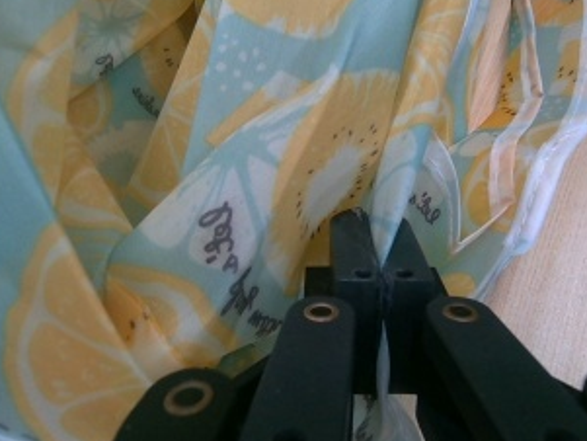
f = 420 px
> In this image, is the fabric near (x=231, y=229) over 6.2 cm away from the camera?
yes
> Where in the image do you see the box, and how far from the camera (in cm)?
I'd need a view that shows the box, and this one doesn't.
